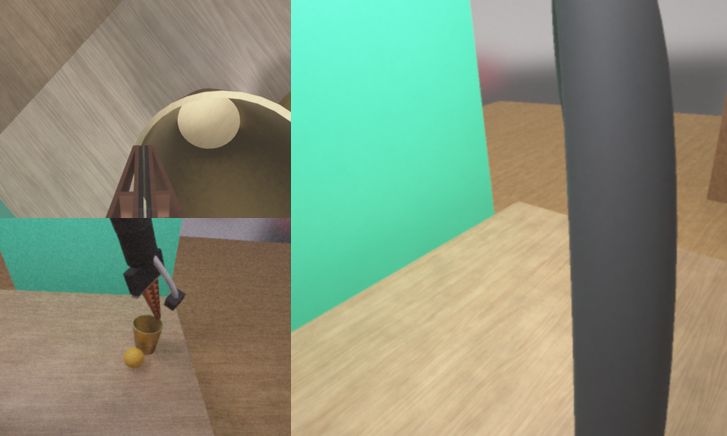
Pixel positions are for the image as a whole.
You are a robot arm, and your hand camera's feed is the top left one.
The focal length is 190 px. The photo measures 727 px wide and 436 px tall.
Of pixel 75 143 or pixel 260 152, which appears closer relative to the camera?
pixel 260 152

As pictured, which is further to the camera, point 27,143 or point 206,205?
point 27,143

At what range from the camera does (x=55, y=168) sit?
0.823ft

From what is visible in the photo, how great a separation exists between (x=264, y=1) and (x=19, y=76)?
125.6 cm

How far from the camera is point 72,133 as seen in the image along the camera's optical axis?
0.754 ft

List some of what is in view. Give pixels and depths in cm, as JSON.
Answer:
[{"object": "cup", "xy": [224, 154], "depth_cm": 17.1}]

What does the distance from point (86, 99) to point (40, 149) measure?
4.00 inches

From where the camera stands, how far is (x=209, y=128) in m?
0.183

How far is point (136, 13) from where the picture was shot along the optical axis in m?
0.177

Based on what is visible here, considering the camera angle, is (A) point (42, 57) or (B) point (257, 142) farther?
(A) point (42, 57)

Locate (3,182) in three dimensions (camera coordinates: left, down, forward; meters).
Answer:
(0.211, 0.109, 0.284)

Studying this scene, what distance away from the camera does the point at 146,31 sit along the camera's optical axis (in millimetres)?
179

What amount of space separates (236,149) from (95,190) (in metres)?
0.176

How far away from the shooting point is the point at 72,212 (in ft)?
0.863

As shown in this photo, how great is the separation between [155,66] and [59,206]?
0.235 m

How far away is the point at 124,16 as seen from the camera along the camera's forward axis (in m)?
0.181

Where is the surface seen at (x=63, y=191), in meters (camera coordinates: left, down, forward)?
(0.111, 0.112, 0.258)

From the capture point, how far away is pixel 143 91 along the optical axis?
19.4 centimetres
